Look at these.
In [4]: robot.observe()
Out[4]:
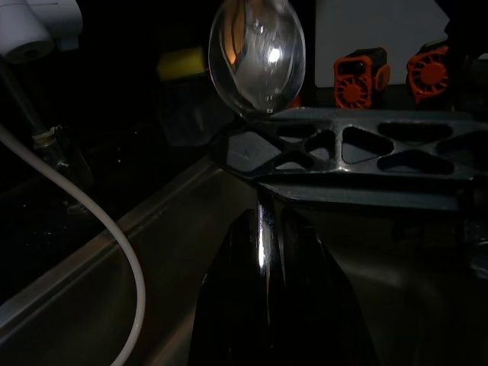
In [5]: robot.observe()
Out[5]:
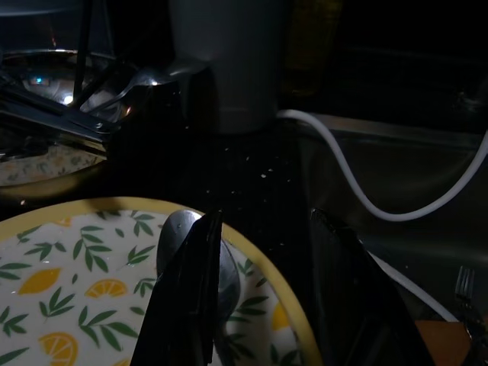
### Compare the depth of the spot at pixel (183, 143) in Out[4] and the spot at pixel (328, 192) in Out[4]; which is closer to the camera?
The spot at pixel (328, 192) in Out[4] is the nearer one.

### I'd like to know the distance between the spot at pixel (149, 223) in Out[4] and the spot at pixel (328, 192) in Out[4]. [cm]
Close to 36.3 cm.

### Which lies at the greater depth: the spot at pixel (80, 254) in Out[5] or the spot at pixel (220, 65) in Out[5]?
My answer is the spot at pixel (220, 65) in Out[5].

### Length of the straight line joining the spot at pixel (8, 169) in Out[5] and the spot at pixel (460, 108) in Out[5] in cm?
Estimated: 54.1 cm.

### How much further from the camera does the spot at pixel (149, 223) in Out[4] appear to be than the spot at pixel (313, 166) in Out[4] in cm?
by 32.6 cm

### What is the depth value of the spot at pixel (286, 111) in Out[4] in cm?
Around 10.8 cm.

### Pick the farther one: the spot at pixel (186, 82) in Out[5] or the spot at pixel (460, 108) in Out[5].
The spot at pixel (460, 108) in Out[5] is the more distant one.

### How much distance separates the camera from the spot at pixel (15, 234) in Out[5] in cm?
It's roughly 18.2 cm from the lens.

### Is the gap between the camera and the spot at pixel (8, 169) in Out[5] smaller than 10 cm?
No.

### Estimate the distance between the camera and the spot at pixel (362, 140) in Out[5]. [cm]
It's 41.1 cm away.

